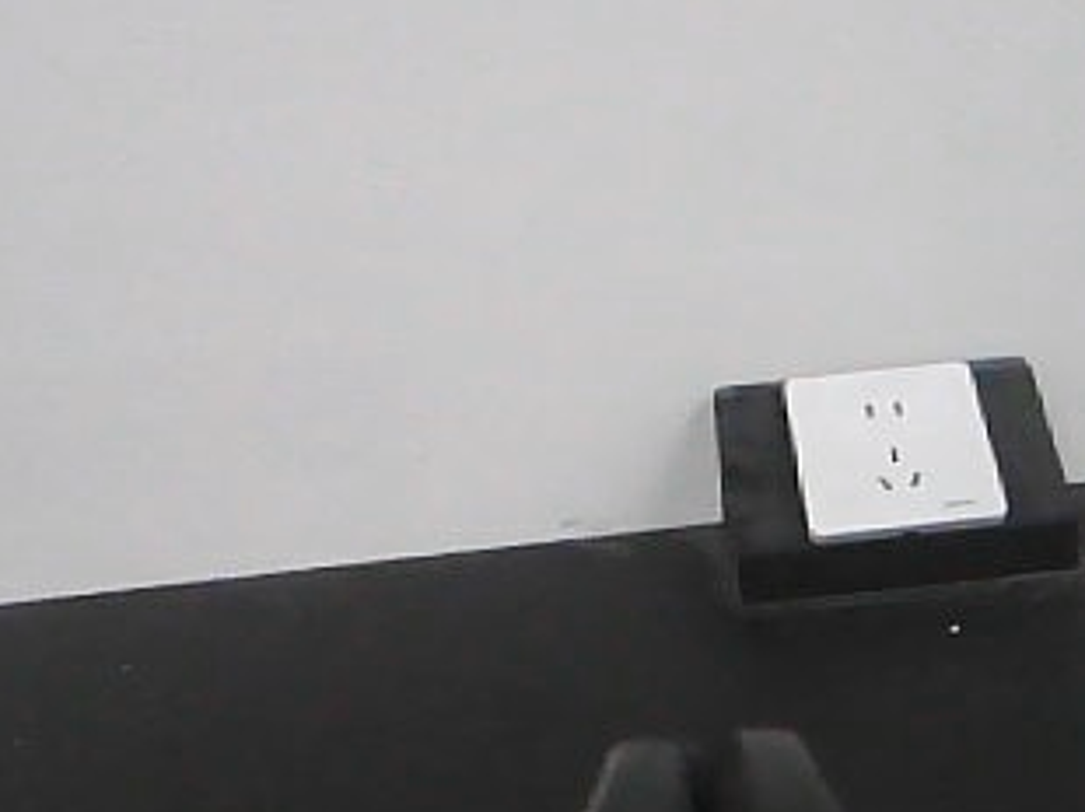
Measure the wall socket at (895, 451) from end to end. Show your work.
Actual span ≈ 8.6 cm
Edges: (797, 463), (988, 440)
Span in pixels = √((988 − 797)² + (463 − 440)²) = 192 px
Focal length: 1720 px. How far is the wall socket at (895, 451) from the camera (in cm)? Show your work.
Depth = focal length × actual span ÷ span in pixels = 1720 × 8.6 ÷ 192 = 77.0 cm
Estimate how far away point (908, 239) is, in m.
0.78
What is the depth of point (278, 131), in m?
0.73
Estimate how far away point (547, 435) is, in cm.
80.1
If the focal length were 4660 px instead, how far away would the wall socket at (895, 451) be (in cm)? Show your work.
Depth = focal length × actual span ÷ span in pixels = 4660 × 8.6 ÷ 192 = 208.7 cm
